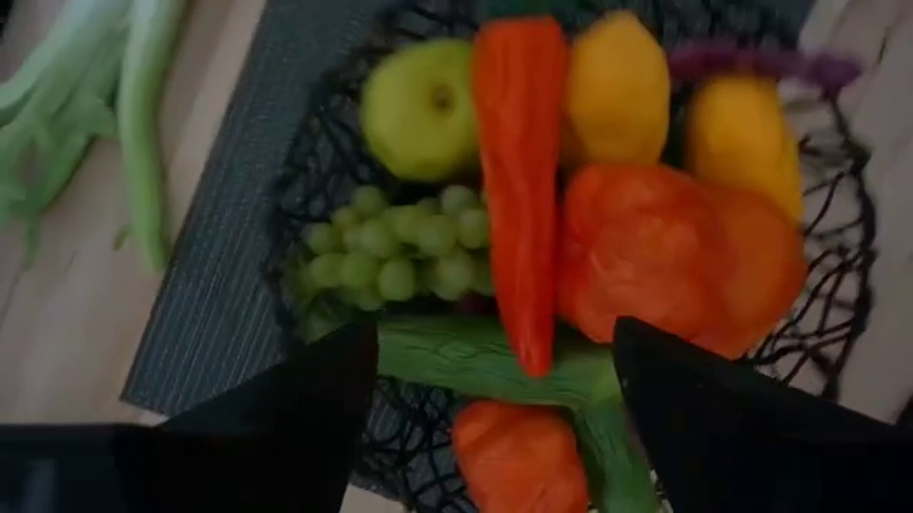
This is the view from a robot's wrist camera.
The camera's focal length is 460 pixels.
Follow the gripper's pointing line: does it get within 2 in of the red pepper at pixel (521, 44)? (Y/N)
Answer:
N
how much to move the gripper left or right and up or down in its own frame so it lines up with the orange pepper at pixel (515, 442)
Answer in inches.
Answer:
0.6 to the right and 3.7 down
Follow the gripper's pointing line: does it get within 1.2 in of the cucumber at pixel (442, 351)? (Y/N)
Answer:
N
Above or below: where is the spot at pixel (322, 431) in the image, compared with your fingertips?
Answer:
below
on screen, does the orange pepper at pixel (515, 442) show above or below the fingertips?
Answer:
below
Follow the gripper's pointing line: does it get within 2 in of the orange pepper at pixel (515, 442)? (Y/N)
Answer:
N
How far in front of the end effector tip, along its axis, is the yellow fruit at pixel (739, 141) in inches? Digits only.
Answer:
5.2
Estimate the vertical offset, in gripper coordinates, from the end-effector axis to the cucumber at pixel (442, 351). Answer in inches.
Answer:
2.5 down
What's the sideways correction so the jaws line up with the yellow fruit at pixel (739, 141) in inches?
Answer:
4.9 to the right
